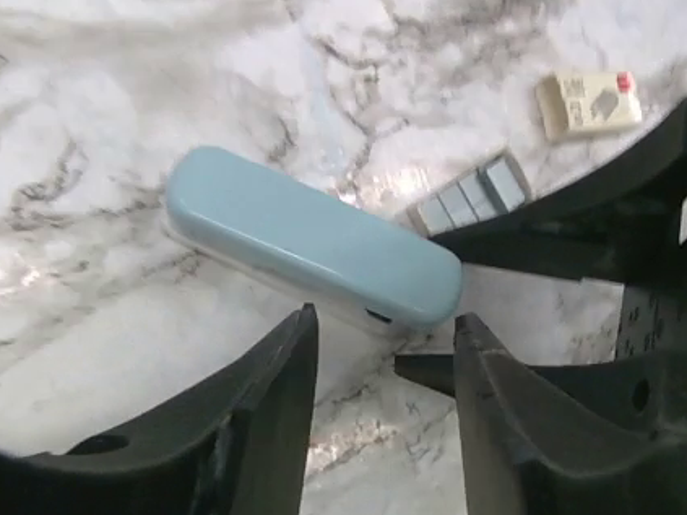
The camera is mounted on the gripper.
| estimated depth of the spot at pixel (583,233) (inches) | 8 |
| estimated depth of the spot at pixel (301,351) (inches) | 5 |
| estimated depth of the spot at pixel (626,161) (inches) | 7 |
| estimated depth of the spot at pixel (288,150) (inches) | 10 |
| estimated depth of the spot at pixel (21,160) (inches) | 9 |
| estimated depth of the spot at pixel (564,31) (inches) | 13 |
